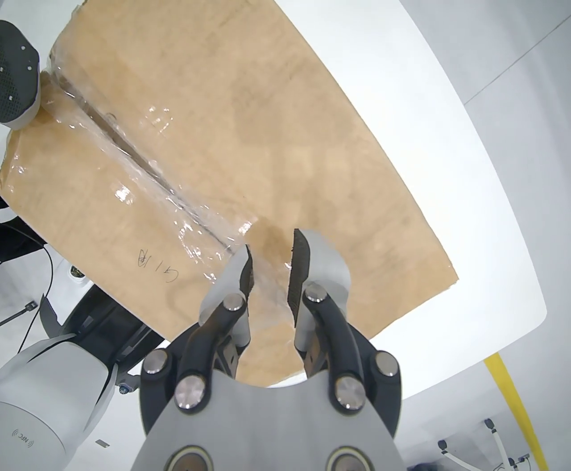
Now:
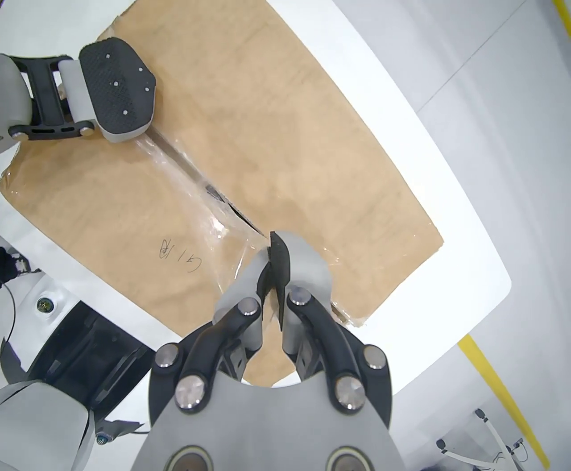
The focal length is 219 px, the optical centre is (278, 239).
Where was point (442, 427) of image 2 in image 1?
[447, 429]
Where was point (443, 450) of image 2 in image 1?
[443, 451]
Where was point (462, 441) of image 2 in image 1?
[465, 446]
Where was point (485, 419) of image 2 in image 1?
[493, 430]
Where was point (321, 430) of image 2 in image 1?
on the gripper
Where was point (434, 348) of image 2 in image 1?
[444, 370]
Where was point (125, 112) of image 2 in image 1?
moved
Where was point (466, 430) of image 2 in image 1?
[472, 436]
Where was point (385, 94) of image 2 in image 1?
[428, 85]
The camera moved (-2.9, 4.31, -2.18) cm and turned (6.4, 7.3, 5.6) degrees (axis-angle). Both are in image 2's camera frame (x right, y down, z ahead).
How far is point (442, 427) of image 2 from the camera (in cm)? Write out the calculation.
Same point in image 1: (447, 429)
Lens distortion: too large to triangulate
Depth ~ 132.1 cm
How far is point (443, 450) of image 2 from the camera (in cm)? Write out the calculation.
Same point in image 1: (443, 451)
Lens distortion: too large to triangulate
Depth ~ 135.3 cm
